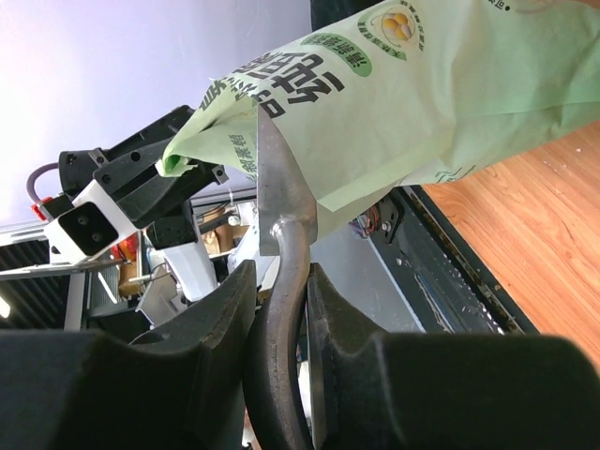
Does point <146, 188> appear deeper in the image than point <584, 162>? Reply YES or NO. YES
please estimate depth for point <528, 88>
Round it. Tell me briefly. The depth is 20 centimetres.
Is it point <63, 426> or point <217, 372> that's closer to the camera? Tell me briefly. The nearer one is point <63, 426>.
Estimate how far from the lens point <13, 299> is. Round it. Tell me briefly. Depth: 375 centimetres.
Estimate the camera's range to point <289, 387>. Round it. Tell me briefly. It's 9 centimetres away.
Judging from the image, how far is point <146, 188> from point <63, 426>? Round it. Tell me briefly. Roughly 30 centimetres.
